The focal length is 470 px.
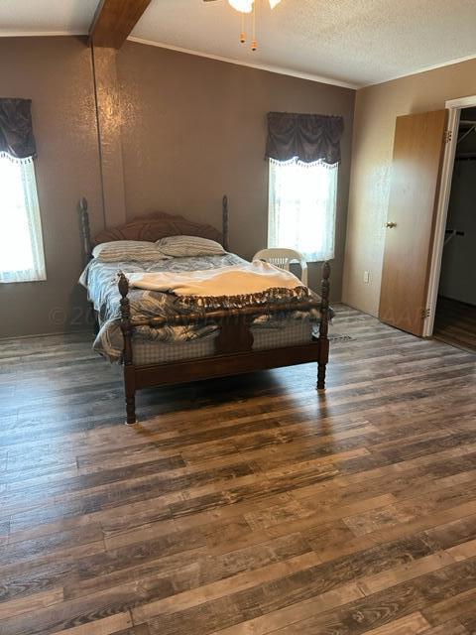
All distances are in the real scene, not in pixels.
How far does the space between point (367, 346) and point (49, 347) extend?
280cm

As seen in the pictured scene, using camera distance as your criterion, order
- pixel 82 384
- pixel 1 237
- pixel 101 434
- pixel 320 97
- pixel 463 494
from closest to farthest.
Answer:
1. pixel 463 494
2. pixel 101 434
3. pixel 82 384
4. pixel 1 237
5. pixel 320 97

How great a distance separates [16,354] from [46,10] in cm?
263

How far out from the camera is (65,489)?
87.8 inches

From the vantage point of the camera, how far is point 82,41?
3.93m

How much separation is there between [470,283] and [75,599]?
17.3ft

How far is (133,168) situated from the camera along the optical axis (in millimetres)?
4355

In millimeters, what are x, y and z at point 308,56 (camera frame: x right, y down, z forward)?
(621, -2289, 4094)

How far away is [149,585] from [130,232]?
3265 mm

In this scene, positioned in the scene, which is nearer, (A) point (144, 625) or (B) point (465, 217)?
(A) point (144, 625)

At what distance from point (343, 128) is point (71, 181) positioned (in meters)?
2.85

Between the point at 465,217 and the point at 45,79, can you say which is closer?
the point at 45,79

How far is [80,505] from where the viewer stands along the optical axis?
2.12 meters

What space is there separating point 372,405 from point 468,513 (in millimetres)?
1029

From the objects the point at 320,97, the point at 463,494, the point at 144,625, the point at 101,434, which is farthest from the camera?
the point at 320,97

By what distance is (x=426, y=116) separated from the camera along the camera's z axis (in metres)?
3.98

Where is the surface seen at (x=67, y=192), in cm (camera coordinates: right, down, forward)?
(-153, -112, 421)

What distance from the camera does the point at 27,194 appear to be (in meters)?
4.09

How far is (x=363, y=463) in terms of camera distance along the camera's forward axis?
2439 millimetres

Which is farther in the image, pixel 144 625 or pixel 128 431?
pixel 128 431

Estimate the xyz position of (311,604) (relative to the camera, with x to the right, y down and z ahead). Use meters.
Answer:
(0.26, 1.01, 1.64)

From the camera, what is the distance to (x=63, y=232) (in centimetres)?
428

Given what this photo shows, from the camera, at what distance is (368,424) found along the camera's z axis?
2828mm
